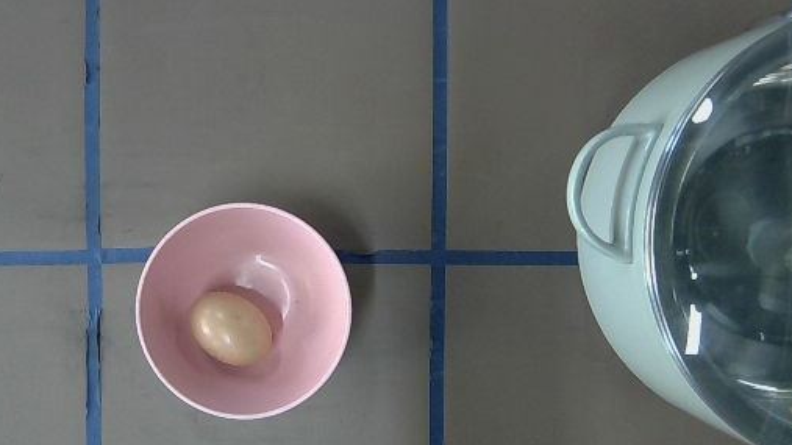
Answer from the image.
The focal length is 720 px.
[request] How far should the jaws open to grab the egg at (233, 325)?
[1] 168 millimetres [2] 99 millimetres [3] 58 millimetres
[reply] [3] 58 millimetres
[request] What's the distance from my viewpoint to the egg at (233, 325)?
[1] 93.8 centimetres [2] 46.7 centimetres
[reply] [2] 46.7 centimetres
